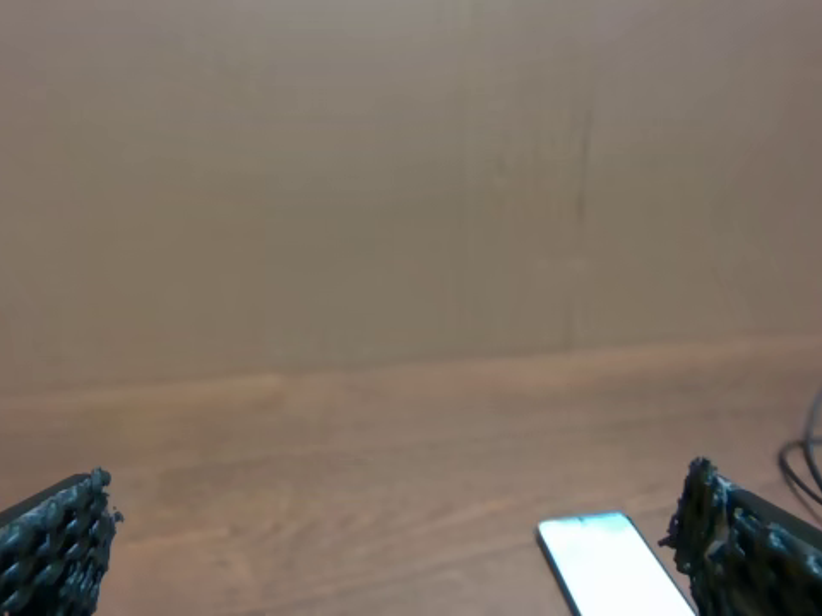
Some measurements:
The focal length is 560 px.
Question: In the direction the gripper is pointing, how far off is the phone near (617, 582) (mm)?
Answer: 192 millimeters from the fingertips.

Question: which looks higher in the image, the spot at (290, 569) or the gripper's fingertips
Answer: In the image, the gripper's fingertips appear higher than the spot at (290, 569).

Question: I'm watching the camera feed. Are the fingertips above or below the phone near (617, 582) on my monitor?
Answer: In the photo, the fingertips are above the phone near (617, 582).

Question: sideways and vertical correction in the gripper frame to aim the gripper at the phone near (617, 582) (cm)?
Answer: Shift 16.8 centimeters to the right and 26.9 centimeters down.

